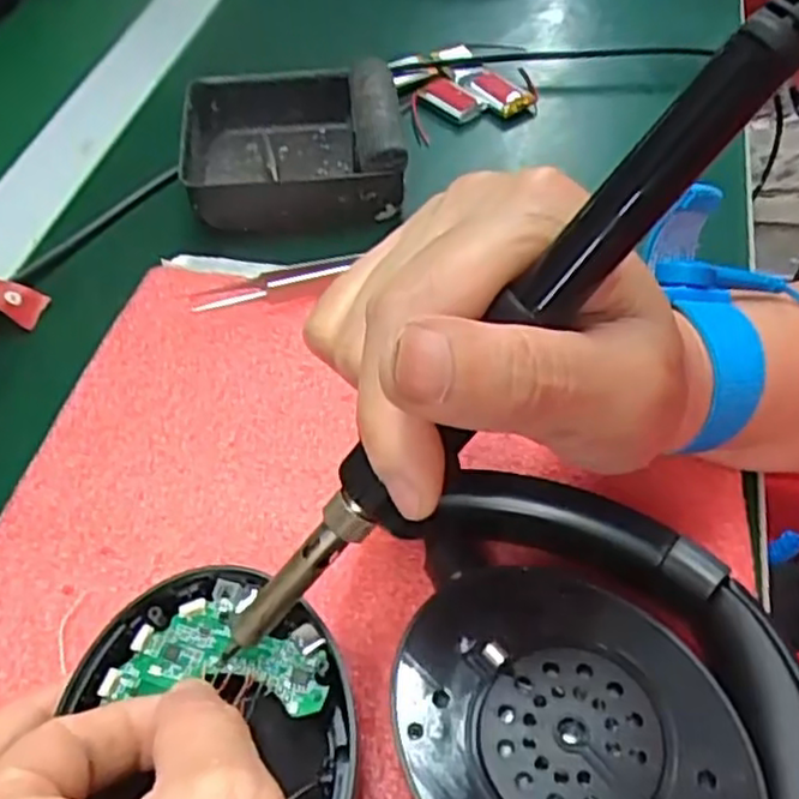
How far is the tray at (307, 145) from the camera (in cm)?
36.7
